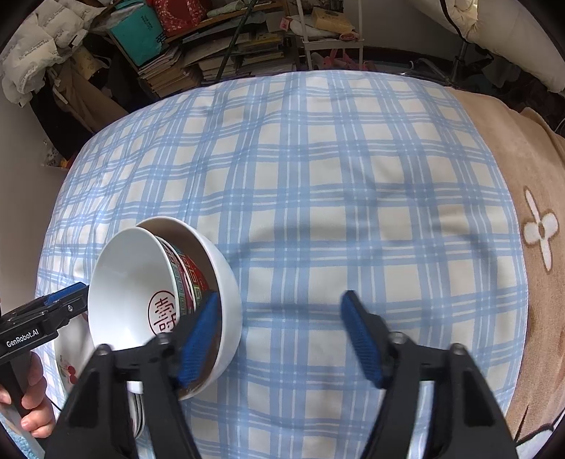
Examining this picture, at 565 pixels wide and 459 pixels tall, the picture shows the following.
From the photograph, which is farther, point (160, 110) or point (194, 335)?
point (160, 110)

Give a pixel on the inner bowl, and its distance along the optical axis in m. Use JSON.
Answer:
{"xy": [132, 282], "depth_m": 0.150}

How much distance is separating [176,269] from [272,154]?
0.14 m

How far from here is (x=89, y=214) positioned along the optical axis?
249 mm

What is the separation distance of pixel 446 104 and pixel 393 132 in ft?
0.41

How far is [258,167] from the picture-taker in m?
0.21

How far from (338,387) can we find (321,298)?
0.241ft

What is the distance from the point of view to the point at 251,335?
0.16 meters

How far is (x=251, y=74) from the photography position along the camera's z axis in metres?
0.79

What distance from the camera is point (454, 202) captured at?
0.511ft

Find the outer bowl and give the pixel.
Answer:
(227, 282)

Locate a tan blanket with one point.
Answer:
(535, 199)

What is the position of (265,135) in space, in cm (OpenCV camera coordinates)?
(-1.7, -9.9, 22.2)

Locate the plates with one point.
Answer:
(69, 362)

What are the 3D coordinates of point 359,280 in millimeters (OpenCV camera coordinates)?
(58, 38, 157)

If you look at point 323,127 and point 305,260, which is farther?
point 323,127

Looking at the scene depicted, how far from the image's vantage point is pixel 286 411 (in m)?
0.14

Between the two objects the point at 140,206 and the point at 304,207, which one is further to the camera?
the point at 140,206

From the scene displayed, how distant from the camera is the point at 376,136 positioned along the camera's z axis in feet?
0.65

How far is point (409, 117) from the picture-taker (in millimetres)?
199

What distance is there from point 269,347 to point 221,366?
0.176 ft
